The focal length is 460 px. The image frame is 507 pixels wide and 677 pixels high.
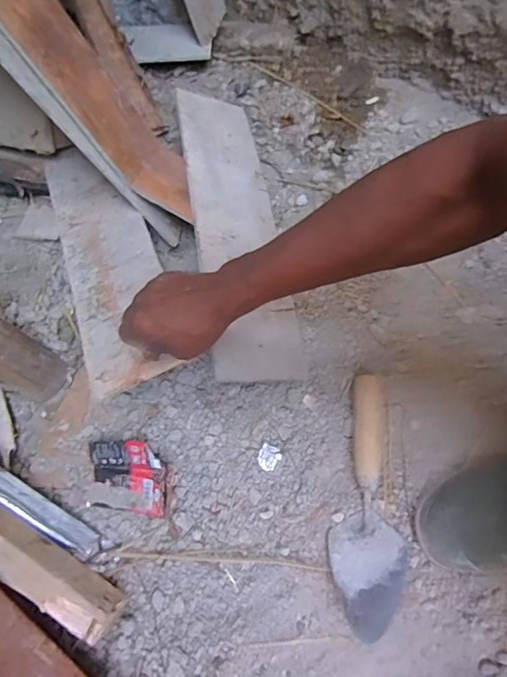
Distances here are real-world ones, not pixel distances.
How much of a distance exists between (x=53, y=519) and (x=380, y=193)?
488 millimetres

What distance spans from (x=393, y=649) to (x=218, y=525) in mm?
230

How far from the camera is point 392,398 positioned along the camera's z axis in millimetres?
604

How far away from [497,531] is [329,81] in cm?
73.5

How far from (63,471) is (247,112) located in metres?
0.654

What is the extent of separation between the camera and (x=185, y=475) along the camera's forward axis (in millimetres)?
581

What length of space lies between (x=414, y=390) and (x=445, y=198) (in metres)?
0.337

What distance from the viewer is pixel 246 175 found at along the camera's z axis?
72.2cm

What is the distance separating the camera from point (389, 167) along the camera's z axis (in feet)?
1.153

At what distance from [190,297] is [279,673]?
0.416 metres

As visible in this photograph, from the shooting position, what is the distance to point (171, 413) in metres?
0.605

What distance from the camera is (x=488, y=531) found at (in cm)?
49.5

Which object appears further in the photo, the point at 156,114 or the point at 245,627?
the point at 156,114

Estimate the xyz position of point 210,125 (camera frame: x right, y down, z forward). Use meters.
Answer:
(-0.069, -0.342, 0.743)

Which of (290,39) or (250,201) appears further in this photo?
(290,39)

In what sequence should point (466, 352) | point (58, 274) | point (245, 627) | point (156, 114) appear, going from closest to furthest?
point (245, 627), point (466, 352), point (58, 274), point (156, 114)

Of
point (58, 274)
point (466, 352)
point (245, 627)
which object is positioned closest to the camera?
point (245, 627)

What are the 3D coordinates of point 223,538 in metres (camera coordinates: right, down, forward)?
(-0.035, 0.237, 0.550)

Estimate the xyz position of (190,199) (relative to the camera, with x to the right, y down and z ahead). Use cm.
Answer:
(-8.8, -19.4, 64.8)

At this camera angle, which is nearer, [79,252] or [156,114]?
[79,252]

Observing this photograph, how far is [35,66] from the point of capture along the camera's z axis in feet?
1.678

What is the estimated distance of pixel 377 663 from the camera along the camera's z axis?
49.8 cm

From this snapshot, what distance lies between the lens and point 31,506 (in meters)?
0.522
